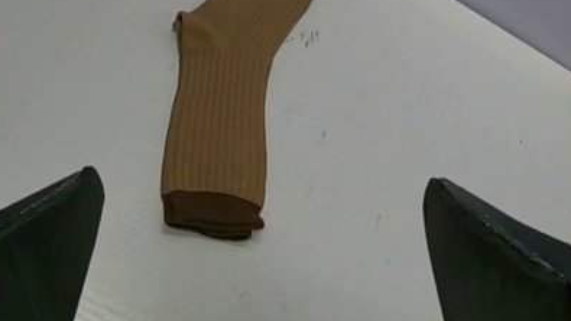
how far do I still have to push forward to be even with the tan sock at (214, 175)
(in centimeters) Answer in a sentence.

Only counting the approach direction, the tan sock at (214, 175) is forward of the fingertip plane by 15.6 centimeters.

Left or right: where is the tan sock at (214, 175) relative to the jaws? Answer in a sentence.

Horizontally, the tan sock at (214, 175) is offset from the gripper to the left.

